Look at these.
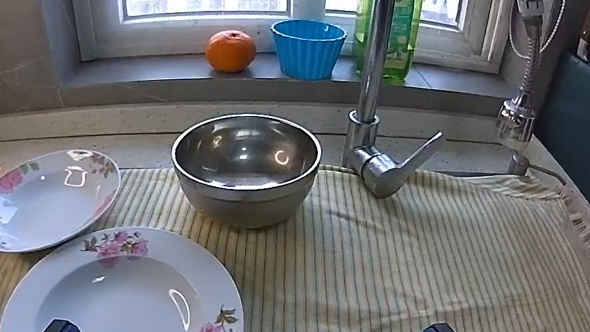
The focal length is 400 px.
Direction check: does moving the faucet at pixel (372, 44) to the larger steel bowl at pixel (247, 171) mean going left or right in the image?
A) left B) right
A
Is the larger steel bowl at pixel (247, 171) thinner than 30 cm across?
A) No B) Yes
B
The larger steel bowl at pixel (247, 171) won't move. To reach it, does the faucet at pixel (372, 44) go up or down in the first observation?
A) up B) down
B
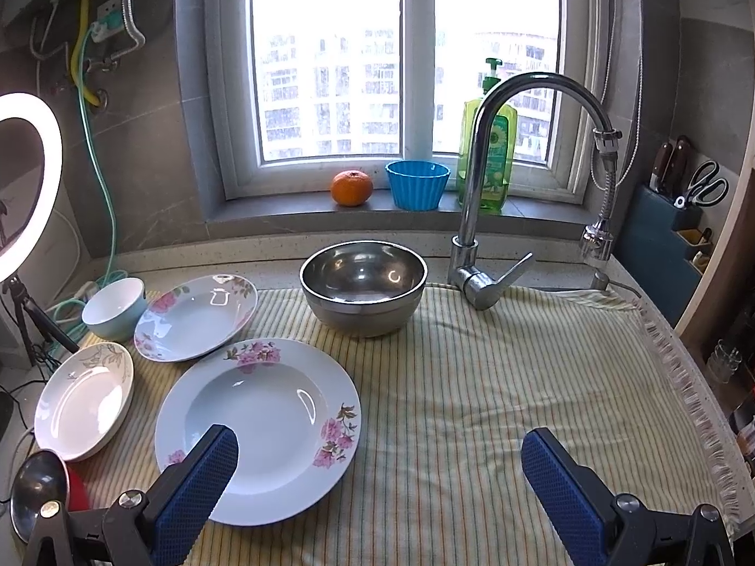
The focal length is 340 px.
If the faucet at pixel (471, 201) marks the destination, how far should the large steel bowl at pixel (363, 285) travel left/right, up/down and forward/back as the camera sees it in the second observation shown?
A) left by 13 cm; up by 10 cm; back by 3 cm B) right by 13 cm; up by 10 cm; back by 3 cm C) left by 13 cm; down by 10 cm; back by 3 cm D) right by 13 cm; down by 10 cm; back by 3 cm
B
